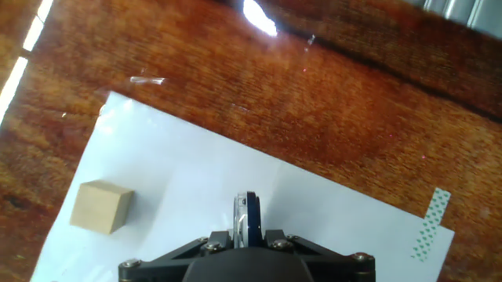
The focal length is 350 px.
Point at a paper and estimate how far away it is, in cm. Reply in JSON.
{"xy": [187, 168], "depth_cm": 28.4}
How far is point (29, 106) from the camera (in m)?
0.283
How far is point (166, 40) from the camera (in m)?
0.286
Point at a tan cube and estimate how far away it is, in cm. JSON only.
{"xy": [103, 199], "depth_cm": 25.3}
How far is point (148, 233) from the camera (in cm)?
28.3
